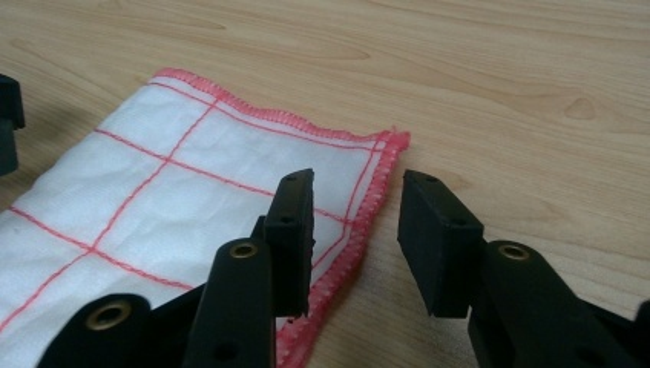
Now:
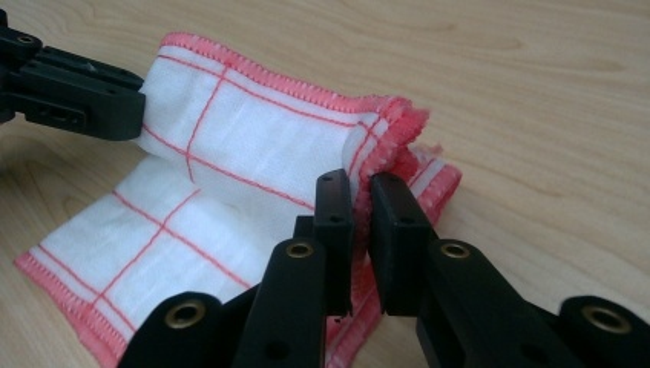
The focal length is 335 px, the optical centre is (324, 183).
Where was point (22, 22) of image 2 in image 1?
out of view
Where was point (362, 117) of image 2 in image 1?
moved
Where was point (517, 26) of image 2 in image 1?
[352, 119]
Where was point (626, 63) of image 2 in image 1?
[472, 176]
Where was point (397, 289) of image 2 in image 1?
on the gripper
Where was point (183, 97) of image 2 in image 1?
moved
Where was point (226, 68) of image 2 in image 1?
moved
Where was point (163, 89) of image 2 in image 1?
moved
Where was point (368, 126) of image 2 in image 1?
moved
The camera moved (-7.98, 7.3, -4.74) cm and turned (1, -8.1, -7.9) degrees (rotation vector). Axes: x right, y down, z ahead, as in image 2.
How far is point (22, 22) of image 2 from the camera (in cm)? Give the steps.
In image 1: out of view, so can't triangulate
Depth by eye ≈ 31.4 cm
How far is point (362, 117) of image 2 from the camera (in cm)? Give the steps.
In image 1: it moved, so can't triangulate
Depth by eye ≈ 9.8 cm
